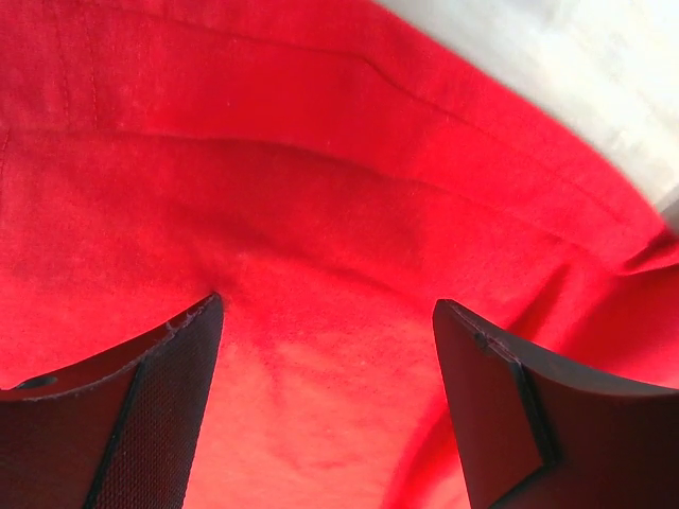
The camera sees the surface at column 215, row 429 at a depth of 7.4 in.
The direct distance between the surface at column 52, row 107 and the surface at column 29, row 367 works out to 3.8 in.
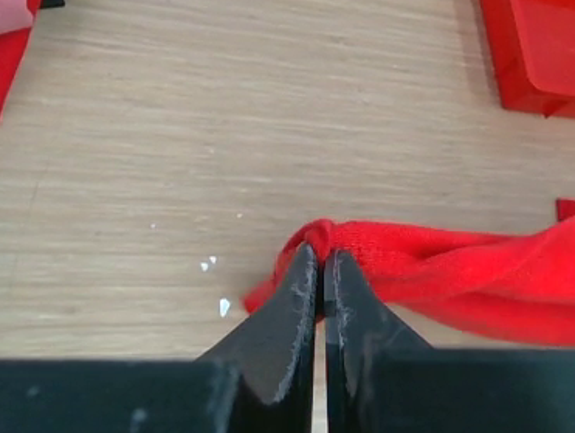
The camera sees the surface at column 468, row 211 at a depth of 26.5 in.
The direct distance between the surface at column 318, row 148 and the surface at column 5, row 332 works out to 13.2 in.
